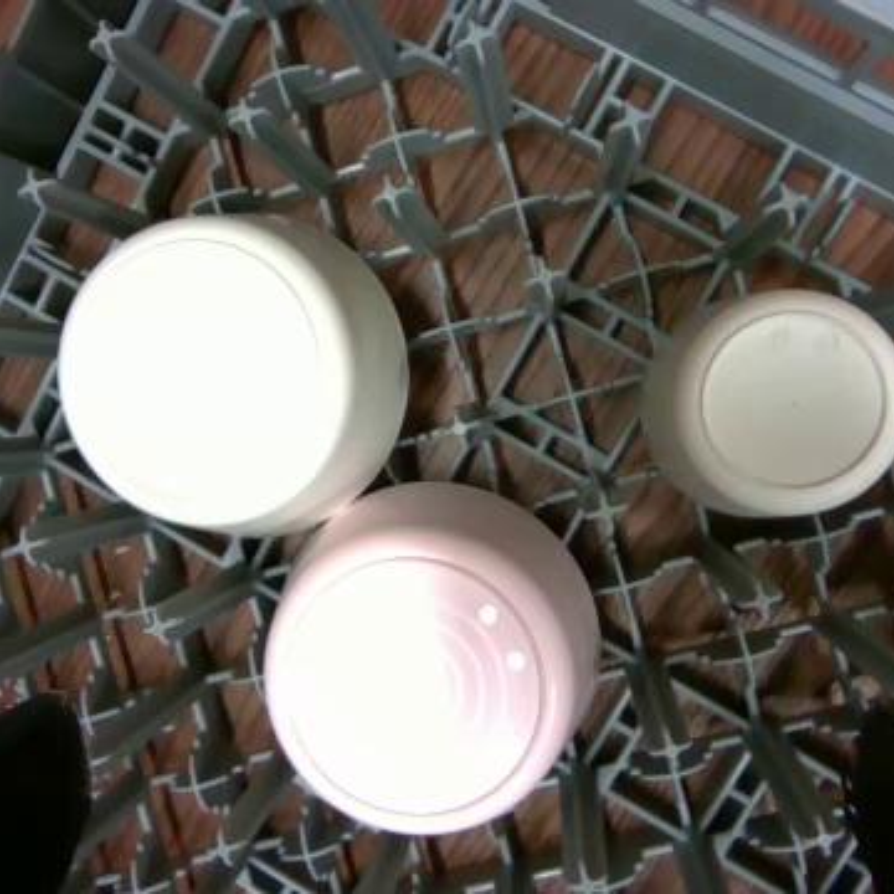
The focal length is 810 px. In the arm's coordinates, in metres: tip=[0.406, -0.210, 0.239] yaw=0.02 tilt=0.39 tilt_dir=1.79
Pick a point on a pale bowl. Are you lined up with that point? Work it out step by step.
Pale bowl: pixel (425, 651)
Spot straight below the gripper: (511, 521)
Offset right in the picture: about -0.025 m
Offset up in the picture: about -0.036 m
Picture right, in the arm's axes = (cos(yaw), sin(yaw)) = (cos(0.02), sin(0.02)) = (1.000, 0.020)
Picture up, in the arm's axes = (-sin(yaw), cos(yaw)) = (-0.020, 1.000)
Move = offset right * picture right + offset up * picture up = -0.025 * (1.000, 0.020) + (-0.036) * (-0.020, 1.000) = (-0.024, -0.036) m
New position = tip + move = (0.406, -0.210) + (-0.024, -0.036) = (0.382, -0.246) m
Distance to move = sqrt((-0.024)^2 + (-0.036)^2) = 0.043 m
Lined up (within 0.02 m)? 0.043 >= 0.02, so no
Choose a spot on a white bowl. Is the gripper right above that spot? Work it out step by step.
White bowl: pixel (232, 373)
Spot straight below the gripper: (511, 521)
Offset right in the picture: about -0.086 m
Offset up in the picture: about 0.049 m
Picture right, in the arm's axes = (cos(yaw), sin(yaw)) = (cos(0.02), sin(0.02)) = (1.000, 0.020)
Picture up, in the arm's axes = (-sin(yaw), cos(yaw)) = (-0.020, 1.000)
Move = offset right * picture right + offset up * picture up = -0.086 * (1.000, 0.020) + 0.049 * (-0.020, 1.000) = (-0.087, 0.047) m
New position = tip + move = (0.406, -0.210) + (-0.087, 0.047) = (0.319, -0.163) m
Distance to move = sqrt((-0.087)^2 + 0.047^2) = 0.099 m
Lined up (within 0.02 m)? 0.099 >= 0.02, so no
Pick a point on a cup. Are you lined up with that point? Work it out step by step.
Cup: pixel (778, 406)
Spot straight below the gripper: (511, 521)
Offset right in the picture: about 0.069 m
Offset up in the picture: about 0.040 m
Picture right, in the arm's axes = (cos(yaw), sin(yaw)) = (cos(0.02), sin(0.02)) = (1.000, 0.020)
Picture up, in the arm's axes = (-sin(yaw), cos(yaw)) = (-0.020, 1.000)
Move = offset right * picture right + offset up * picture up = 0.069 * (1.000, 0.020) + 0.040 * (-0.020, 1.000) = (0.068, 0.041) m
New position = tip + move = (0.406, -0.210) + (0.068, 0.041) = (0.474, -0.169) m
Distance to move = sqrt(0.068^2 + 0.041^2) = 0.079 m
Lined up (within 0.02 m)? 0.079 >= 0.02, so no
